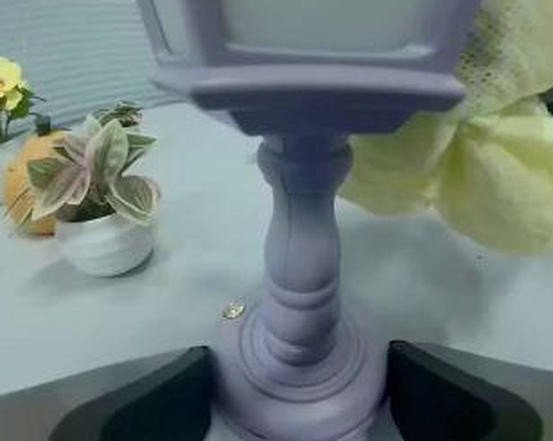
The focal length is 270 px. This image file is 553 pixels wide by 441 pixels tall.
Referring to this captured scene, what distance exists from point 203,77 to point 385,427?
0.110m

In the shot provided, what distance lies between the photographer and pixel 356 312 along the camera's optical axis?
10.1 centimetres

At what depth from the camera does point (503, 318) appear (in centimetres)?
12.0

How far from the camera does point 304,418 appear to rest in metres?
0.071

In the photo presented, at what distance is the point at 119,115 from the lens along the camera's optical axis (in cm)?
31.6

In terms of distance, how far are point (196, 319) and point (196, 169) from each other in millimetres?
221

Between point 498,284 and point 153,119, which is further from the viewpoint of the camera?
point 153,119

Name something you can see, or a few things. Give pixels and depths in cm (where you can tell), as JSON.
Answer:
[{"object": "cloth", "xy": [491, 119]}, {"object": "lamp", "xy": [302, 22], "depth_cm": 3.3}]

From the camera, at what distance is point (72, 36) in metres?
0.532

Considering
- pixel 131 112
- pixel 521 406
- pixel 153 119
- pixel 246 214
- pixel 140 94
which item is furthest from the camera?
pixel 140 94

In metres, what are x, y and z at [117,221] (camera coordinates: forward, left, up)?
(0.135, 0.085, -0.001)

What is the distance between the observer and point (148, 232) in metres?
0.153

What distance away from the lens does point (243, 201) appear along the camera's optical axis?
24.3 centimetres

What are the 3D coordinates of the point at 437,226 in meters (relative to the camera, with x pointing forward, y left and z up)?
(0.205, -0.135, -0.006)

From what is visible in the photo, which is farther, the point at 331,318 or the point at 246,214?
the point at 246,214

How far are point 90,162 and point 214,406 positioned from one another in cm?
13.1

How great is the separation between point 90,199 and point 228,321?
11.0cm

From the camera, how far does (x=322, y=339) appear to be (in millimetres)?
70
